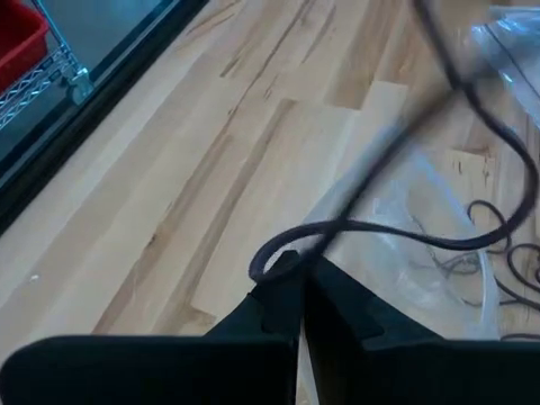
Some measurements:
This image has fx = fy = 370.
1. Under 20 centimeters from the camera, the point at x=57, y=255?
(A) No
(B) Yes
(A) No
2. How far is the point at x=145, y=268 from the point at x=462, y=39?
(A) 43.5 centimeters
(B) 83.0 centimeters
(A) 43.5 centimeters
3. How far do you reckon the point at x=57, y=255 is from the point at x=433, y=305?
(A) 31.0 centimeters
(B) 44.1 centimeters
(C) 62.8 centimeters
(A) 31.0 centimeters
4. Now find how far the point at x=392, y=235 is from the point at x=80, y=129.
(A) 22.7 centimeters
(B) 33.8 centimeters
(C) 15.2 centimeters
(B) 33.8 centimeters
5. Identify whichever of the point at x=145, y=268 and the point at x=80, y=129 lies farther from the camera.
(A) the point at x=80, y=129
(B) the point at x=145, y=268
(A) the point at x=80, y=129
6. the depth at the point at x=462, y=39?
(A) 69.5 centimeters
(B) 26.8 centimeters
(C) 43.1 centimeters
(C) 43.1 centimeters
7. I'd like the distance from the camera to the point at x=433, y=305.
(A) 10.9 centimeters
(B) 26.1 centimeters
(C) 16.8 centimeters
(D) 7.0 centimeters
(B) 26.1 centimeters
